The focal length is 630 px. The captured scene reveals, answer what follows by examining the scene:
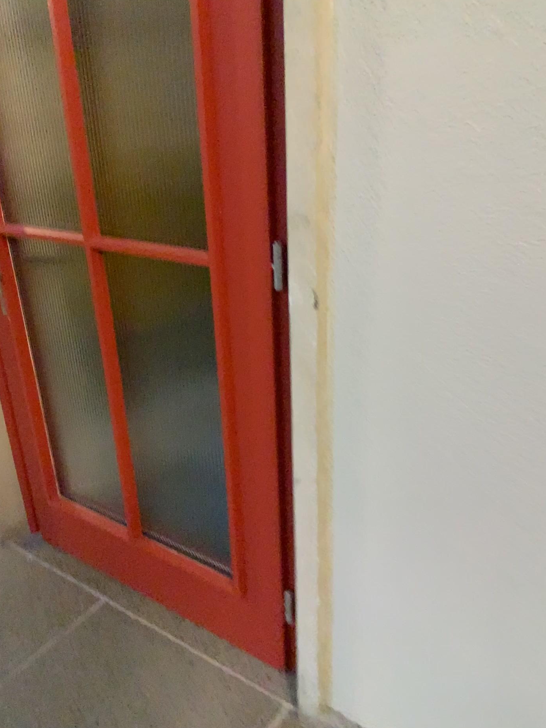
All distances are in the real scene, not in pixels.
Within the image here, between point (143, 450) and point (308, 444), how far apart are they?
55.0 inches

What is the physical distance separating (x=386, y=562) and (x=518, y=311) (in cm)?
59

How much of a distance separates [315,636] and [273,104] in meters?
1.12

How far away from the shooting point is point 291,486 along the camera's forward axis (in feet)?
4.60

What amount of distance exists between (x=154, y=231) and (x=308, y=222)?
2.19 m

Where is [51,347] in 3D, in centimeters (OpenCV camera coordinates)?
(-74, -6, 209)

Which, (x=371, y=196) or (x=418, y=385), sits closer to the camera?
(x=371, y=196)

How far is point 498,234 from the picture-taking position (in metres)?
0.90

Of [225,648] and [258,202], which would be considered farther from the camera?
[225,648]

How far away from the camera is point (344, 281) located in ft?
3.53

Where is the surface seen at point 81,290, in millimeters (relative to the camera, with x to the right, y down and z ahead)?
(-632, -241, 2066)

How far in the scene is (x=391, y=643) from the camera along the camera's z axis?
131cm

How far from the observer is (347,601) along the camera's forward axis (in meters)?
1.34

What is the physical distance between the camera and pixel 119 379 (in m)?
2.67

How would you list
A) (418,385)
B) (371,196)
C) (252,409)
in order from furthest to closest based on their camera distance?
(252,409)
(418,385)
(371,196)

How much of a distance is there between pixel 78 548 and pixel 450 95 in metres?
1.82

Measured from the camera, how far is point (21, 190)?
5.78ft

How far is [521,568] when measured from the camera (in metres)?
1.07

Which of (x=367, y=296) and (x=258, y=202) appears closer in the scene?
(x=367, y=296)

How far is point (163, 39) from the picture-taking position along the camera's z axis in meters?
2.90

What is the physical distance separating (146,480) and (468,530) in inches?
60.9

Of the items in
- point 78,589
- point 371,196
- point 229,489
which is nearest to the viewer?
point 371,196

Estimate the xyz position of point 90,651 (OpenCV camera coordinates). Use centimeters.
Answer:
(-51, 80, 176)
